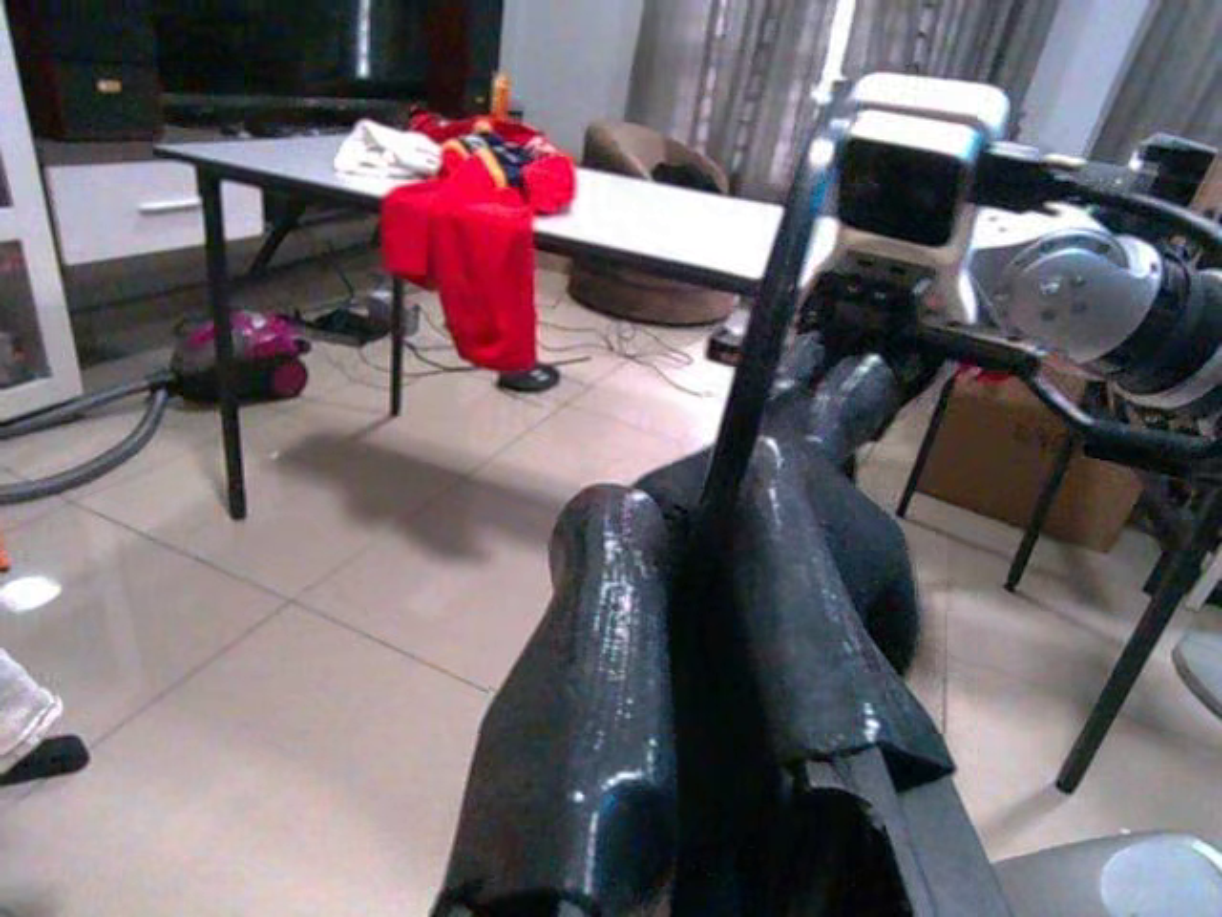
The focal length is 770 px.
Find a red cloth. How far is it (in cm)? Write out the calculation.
Position in the image: (461, 218)
Edges: (382, 218), (531, 252)
Apparent span = sqrt((531 - 382)^2 + (252 - 218)^2) = 153 px
Physical span: about 21.4 cm
Distance from the camera = focal length * physical span / apparent span = 770 * 21.4 / 153 = 107.7 cm
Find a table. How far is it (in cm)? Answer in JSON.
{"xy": [629, 203], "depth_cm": 123.3}
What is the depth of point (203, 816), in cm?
91.5
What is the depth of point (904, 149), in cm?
21.7
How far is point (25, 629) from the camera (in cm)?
108.8
